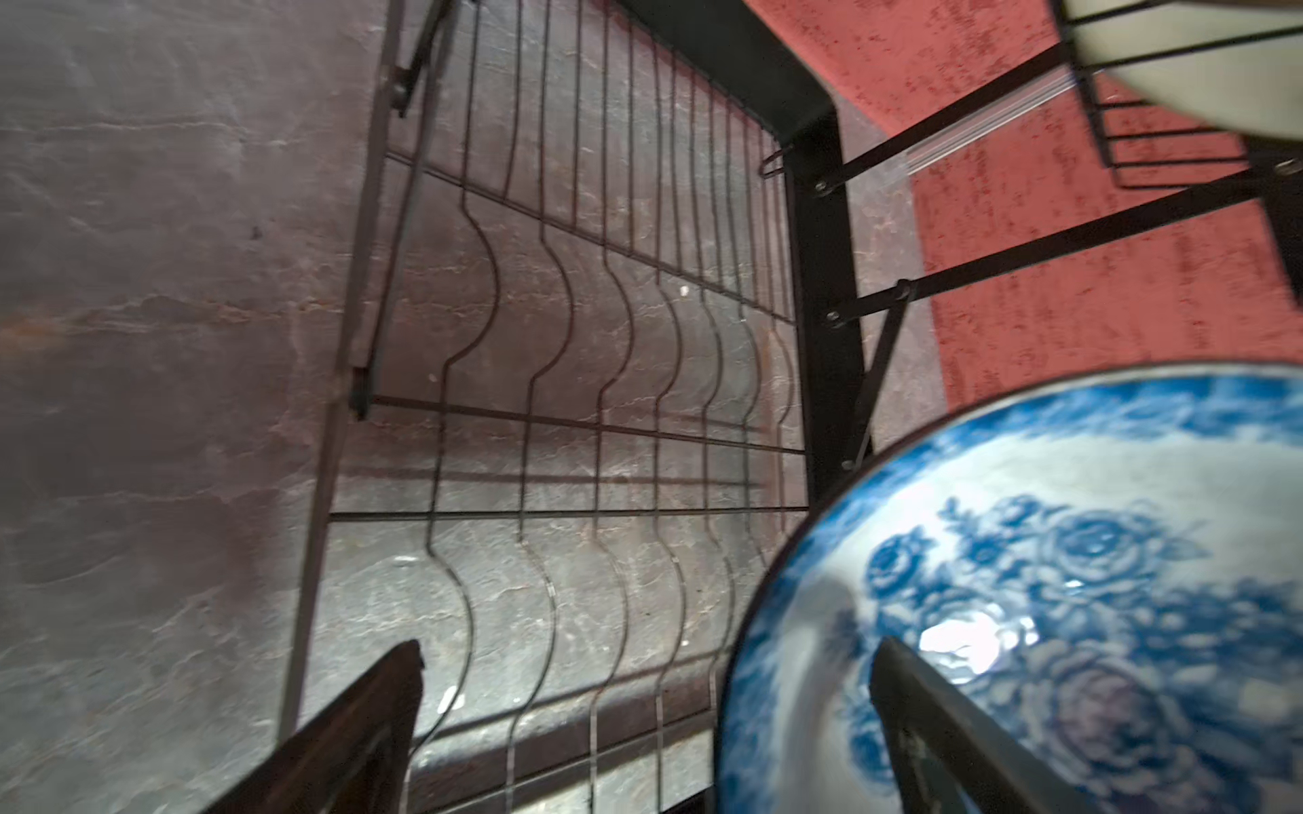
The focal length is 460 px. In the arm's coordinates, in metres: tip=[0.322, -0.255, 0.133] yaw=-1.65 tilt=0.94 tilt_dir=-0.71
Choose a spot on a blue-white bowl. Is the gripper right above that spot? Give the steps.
Blue-white bowl: pixel (1069, 540)
Where the gripper would land: (642, 669)
Gap right in the image ~ 0.056 m
Gap up in the image ~ 0.024 m
Image right, in the arm's axes = (cos(yaw), sin(yaw)) = (cos(-1.65), sin(-1.65)) = (-0.079, -0.997)
Image up, in the arm's axes = (-sin(yaw), cos(yaw)) = (0.997, -0.079)
Move = gap right * image right + gap up * image up = 0.056 * (-0.079, -0.997) + 0.024 * (0.997, -0.079) = (0.020, -0.058) m
Target = tip + move = (0.322, -0.255) + (0.020, -0.058) = (0.342, -0.313) m
Length of the move = sqrt(0.020**2 + (-0.058)**2) = 0.061 m
Lined up (within 0.02 m)? 0.061 >= 0.02, so no
